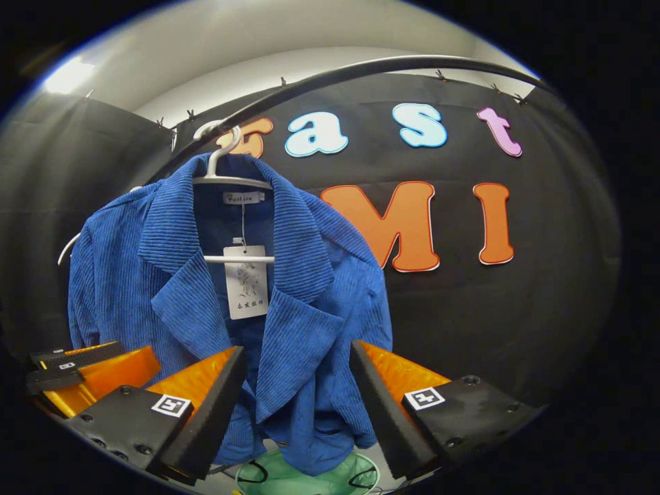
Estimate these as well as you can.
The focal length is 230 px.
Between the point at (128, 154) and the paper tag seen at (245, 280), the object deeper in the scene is the point at (128, 154).
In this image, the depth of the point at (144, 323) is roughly 17.8 cm.
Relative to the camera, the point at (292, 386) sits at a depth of 21.0 cm.
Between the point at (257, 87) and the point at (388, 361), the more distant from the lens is the point at (257, 87).
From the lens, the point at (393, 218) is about 67.7 cm away.
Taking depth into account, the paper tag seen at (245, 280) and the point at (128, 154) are 106.2 cm apart.
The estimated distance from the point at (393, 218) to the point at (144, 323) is 68.7 cm.
